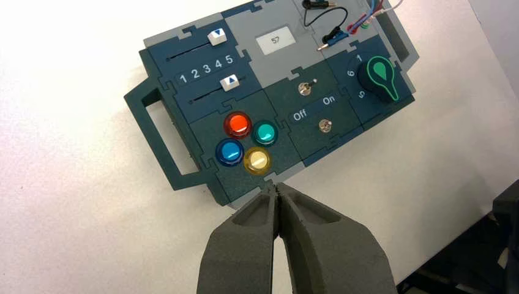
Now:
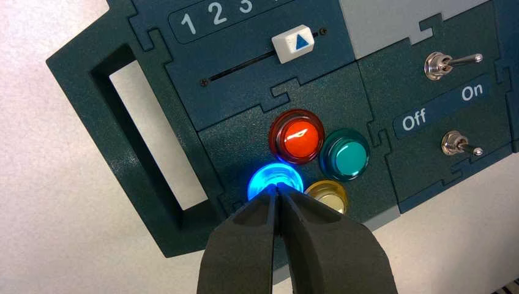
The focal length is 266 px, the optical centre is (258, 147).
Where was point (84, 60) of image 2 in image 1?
[139, 95]
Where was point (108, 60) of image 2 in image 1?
[149, 96]
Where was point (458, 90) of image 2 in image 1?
[321, 99]
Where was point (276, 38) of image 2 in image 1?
[221, 81]
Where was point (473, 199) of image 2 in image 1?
[384, 183]
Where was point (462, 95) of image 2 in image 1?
[323, 101]
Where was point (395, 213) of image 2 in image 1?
[301, 166]
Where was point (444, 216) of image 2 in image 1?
[367, 197]
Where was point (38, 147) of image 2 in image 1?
[97, 159]
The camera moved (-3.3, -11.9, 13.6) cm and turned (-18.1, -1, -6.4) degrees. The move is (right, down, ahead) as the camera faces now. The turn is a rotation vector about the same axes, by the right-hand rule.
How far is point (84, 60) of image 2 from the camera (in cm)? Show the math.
Match in image 1: (139, 95)
Lens distortion: small
With the camera's turn undone = (139, 95) rotated by (18.1, 1, 6.4) degrees = (142, -16)
Shift in y = -16 - 60 = -76 px
Pixels from centre = -16 - 147 = -163 px
Depth = (focal length * move down - pixels from centre * move ahead) / shift = (266 * (-11.9) - (-163) * 13.6) / (-76) = (-3165.4 - (-2216.8)) / (-76) = -948.6 / (-76) = 12.5 cm
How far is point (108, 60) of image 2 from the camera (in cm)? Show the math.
Match in image 1: (149, 96)
Lens distortion: small
With the camera's turn undone = (149, 96) rotated by (18.1, 1, 6.4) degrees = (153, -13)
Shift in y = -13 - 60 = -73 px
Pixels from centre = -13 - 147 = -160 px
Depth = (focal length * move down - pixels from centre * move ahead) / shift = (266 * (-11.9) - (-160) * 13.6) / (-73) = (-3165.4 - (-2176)) / (-73) = -989.4 / (-73) = 13.6 cm
